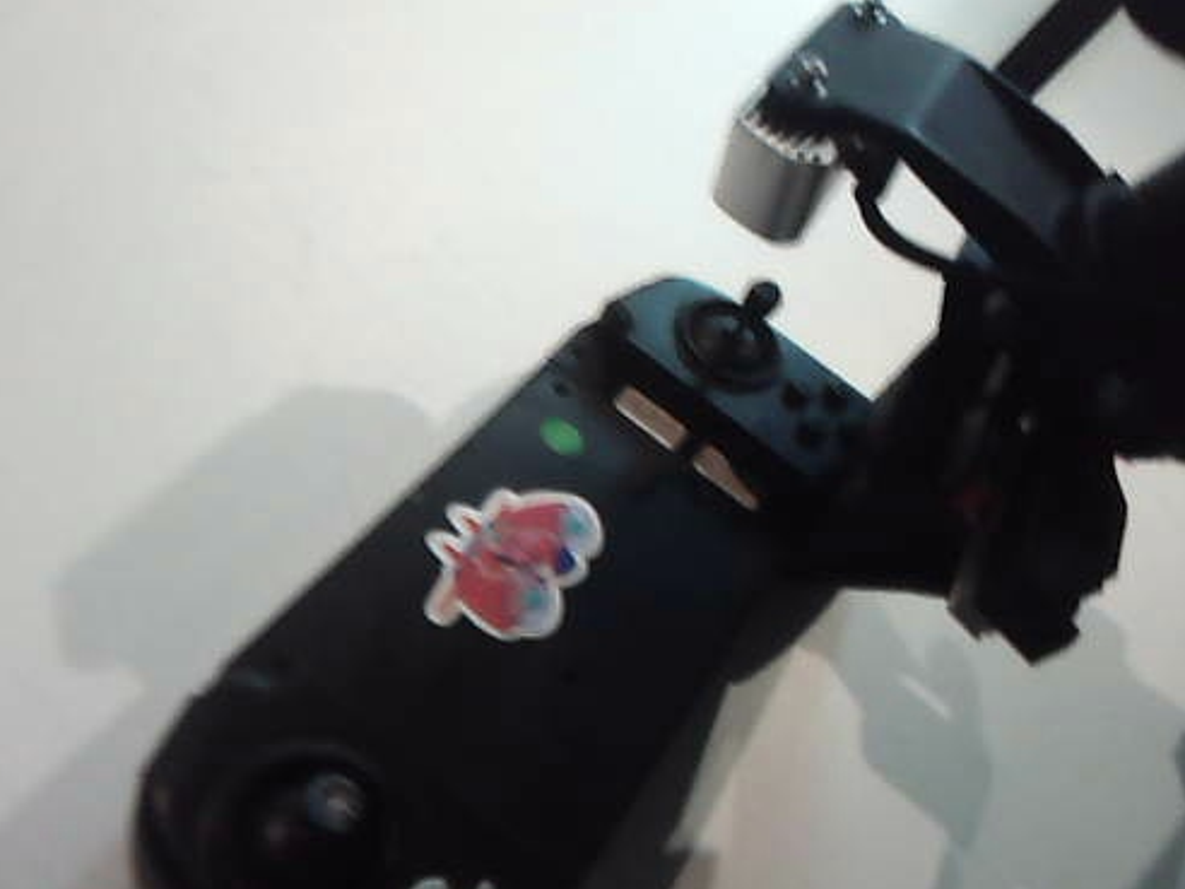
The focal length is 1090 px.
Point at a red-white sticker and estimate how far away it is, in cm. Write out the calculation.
Location: (516, 552)
Opposite edges: (441, 564), (586, 564)
Size in the image = 586 − 441 = 145 px
True size ≈ 3.4 cm
Distance from the camera = focal length × true size ÷ size in the image = 1090 × 3.4 ÷ 145 = 25.6 cm
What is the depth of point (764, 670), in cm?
30.1
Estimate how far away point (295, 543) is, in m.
0.264
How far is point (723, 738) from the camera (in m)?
0.286
